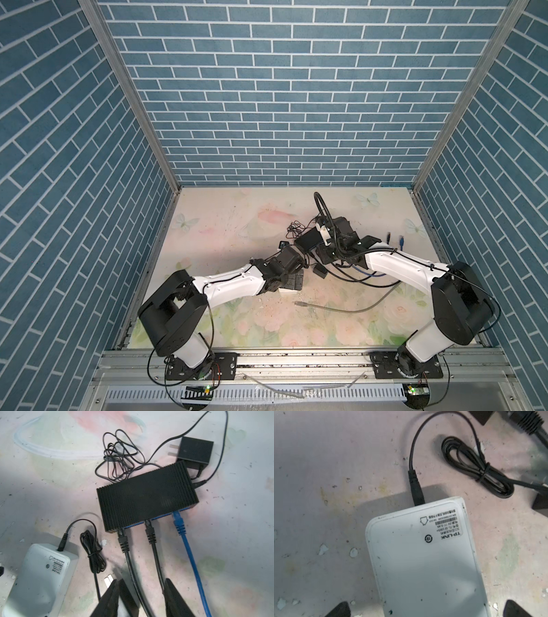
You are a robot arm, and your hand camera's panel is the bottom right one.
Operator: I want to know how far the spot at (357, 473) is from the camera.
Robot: about 13.0cm
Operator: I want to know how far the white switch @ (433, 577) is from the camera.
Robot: about 10.4cm
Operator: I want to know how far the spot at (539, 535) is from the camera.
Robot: about 12.4cm
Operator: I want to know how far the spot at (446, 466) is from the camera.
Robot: about 12.8cm
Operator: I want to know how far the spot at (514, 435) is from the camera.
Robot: about 12.7cm
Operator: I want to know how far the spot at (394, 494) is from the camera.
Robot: about 12.8cm
